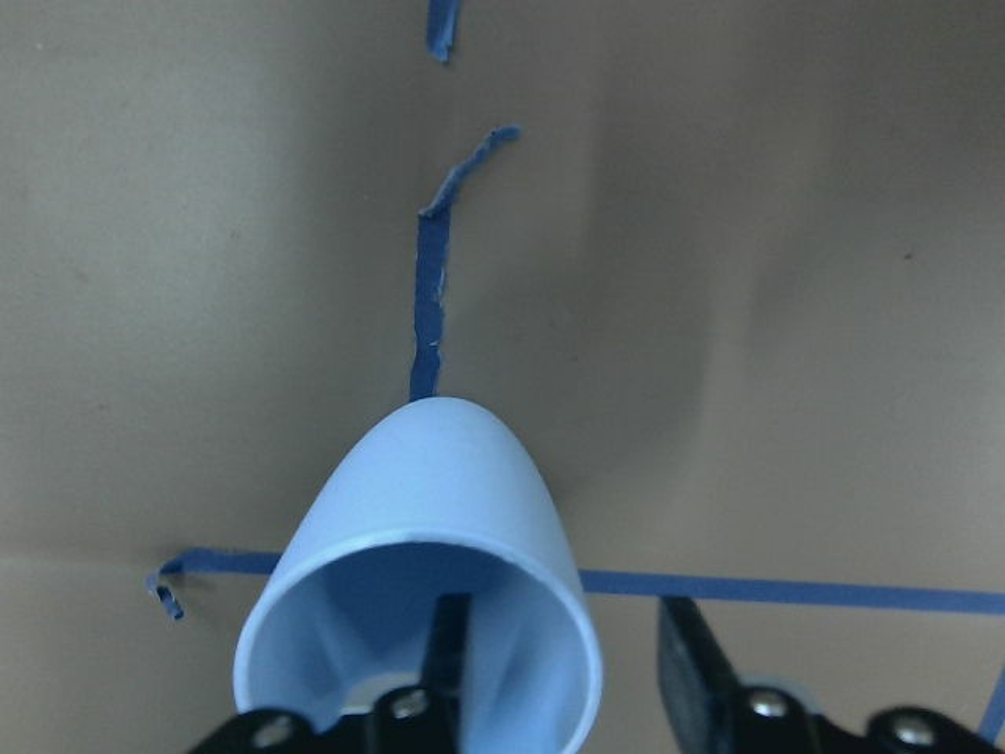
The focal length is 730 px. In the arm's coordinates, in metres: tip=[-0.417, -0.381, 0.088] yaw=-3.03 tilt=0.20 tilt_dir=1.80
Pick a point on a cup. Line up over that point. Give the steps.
Cup: pixel (437, 506)
Going straight down, the gripper lands at: (535, 455)
Error right in the image ≈ -0.027 m
Error up in the image ≈ 0.030 m (measured in the arm's xy plane; from this camera angle, the point appears below the landing spot)
Image right, in the arm's axes = (cos(yaw), sin(yaw)) = (cos(-3.03), sin(-3.03)) = (-0.994, -0.111)
Image up, in the arm's axes = (-sin(yaw), cos(yaw)) = (0.111, -0.994)
Move = error right × image right + error up × image up = -0.027 × (-0.994, -0.111) + 0.030 × (0.111, -0.994) = (0.030, -0.027) m
Goal = tip + move = (-0.417, -0.381) + (0.030, -0.027) = (-0.387, -0.408) m
Distance to move = √(0.030² + (-0.027)²) = 0.040 m
Already lined up (within 0.02 m)? 0.040 ≥ 0.02, so no
